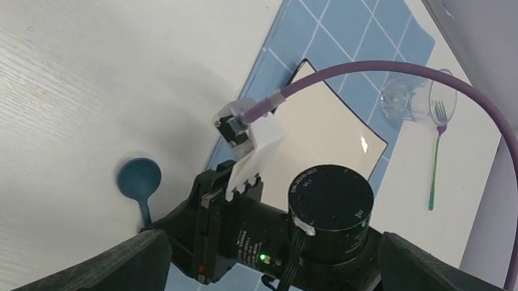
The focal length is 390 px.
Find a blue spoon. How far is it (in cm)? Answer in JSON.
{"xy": [138, 177], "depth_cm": 37.9}
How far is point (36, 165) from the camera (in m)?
0.326
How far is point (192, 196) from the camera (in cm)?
32.3
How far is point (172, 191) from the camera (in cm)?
41.1
